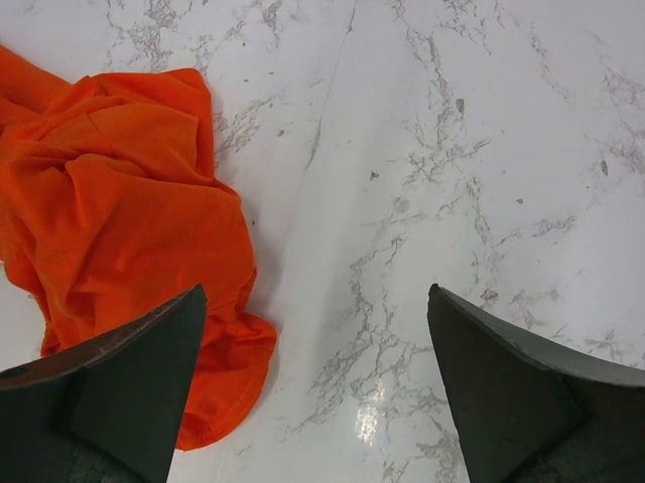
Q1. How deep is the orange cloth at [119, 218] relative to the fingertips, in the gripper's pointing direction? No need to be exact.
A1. 5 cm

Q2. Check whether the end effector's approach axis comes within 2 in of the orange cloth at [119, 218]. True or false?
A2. false

